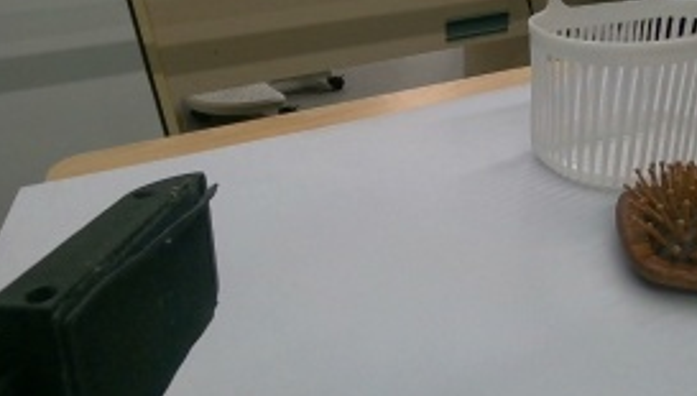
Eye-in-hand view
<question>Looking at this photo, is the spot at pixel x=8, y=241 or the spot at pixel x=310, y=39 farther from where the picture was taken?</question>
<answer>The spot at pixel x=310, y=39.</answer>
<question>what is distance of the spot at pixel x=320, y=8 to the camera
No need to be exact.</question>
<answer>Approximately 1.4m.</answer>
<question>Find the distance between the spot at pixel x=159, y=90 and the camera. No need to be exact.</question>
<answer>Approximately 1.4m.</answer>
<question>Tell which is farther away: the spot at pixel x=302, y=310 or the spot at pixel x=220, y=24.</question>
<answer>The spot at pixel x=220, y=24.</answer>
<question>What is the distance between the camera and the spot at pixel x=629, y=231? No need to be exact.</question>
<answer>Approximately 0.3m.</answer>
